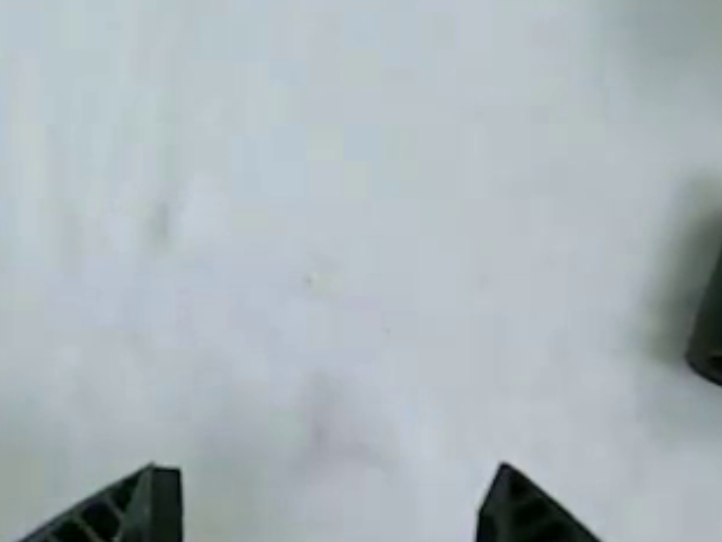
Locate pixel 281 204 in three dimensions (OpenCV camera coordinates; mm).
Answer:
(-15, -12, 195)

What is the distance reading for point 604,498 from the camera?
0.561ft

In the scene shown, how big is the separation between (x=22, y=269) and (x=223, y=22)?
6.3 cm

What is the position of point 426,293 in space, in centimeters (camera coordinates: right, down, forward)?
(1.1, 0.4, 18.6)

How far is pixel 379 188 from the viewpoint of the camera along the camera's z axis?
7.68 inches

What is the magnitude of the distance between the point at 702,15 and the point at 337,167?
0.071 meters

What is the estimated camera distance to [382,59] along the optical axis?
206 millimetres

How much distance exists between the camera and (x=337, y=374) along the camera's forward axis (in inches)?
7.15

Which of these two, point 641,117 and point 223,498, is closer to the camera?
point 223,498

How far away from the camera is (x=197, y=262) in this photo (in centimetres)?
19.2

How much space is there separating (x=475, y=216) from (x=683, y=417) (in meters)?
0.048

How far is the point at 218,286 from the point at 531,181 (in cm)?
5.9

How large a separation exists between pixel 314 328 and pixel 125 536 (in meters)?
0.074

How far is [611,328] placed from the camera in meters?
0.182

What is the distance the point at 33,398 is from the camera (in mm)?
183

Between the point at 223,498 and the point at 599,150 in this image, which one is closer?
the point at 223,498

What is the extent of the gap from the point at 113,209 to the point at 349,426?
0.062 meters

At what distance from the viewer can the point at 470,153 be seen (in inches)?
7.74

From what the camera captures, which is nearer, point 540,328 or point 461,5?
point 540,328

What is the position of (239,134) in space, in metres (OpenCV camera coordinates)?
(-0.023, -0.026, 0.201)

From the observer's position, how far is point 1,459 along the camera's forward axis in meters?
0.179
